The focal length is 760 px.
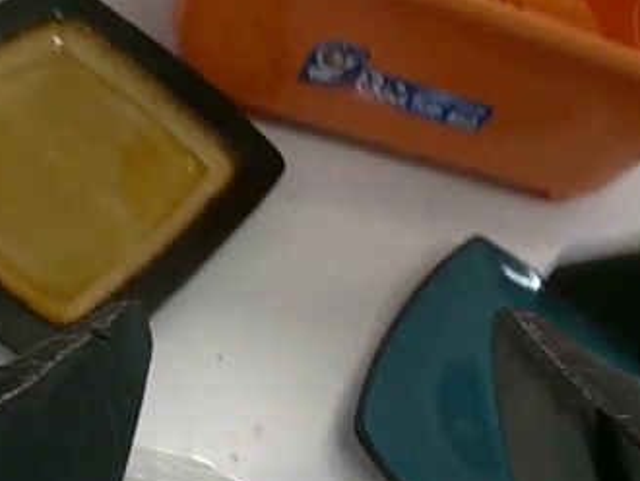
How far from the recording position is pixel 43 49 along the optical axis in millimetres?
463

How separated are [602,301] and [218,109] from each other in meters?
0.291

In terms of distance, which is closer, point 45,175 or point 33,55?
point 45,175

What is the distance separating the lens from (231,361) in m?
0.424

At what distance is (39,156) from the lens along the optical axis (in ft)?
1.423

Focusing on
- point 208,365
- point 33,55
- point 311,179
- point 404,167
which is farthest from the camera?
point 404,167

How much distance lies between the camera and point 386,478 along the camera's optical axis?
403 mm

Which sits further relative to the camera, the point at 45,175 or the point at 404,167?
the point at 404,167

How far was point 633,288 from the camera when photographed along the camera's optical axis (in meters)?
0.241

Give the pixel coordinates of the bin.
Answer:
[514,94]

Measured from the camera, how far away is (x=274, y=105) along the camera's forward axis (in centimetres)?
48.0

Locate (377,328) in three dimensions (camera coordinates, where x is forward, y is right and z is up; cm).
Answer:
(46.5, 3.5, -5.4)

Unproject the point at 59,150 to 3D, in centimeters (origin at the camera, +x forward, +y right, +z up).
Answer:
(44.0, -14.9, 5.2)

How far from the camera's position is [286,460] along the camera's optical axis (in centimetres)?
40.8

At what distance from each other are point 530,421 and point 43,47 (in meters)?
0.423

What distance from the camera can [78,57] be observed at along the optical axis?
46.9cm

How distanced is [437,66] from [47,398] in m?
0.362

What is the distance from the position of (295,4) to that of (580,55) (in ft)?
0.503
